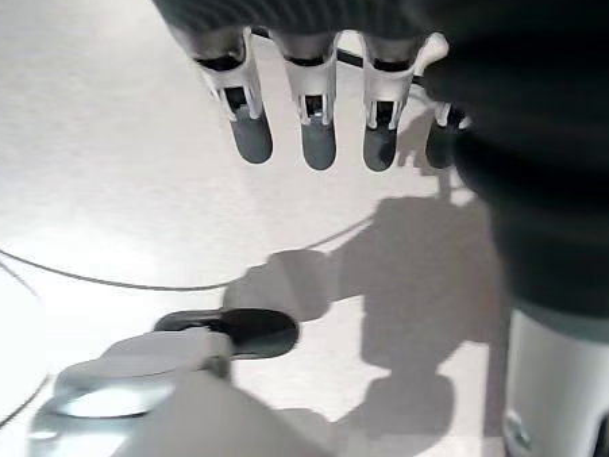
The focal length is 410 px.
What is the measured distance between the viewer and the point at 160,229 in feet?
1.878

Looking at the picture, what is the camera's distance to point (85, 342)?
0.531 metres

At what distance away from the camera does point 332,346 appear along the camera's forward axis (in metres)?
0.591

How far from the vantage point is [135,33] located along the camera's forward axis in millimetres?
599

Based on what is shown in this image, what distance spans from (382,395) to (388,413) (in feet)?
0.091

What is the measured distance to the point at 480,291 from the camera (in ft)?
2.050

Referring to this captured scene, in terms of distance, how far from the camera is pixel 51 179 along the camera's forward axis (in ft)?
1.832

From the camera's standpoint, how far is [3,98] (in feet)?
1.848

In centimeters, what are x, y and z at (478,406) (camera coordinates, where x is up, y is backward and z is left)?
(-27.8, -60.5, -27.3)

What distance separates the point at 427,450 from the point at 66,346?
1.688 ft

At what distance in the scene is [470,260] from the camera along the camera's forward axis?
0.628 metres

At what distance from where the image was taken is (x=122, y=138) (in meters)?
0.580

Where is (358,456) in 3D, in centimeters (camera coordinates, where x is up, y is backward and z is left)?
(-33.3, -57.2, -7.9)

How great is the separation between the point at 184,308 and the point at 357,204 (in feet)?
0.933

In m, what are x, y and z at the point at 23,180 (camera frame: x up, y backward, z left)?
(0.054, -0.553, 0.337)

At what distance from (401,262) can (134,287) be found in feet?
1.222

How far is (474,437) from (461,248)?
29.7cm

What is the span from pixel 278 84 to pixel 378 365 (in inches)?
17.01
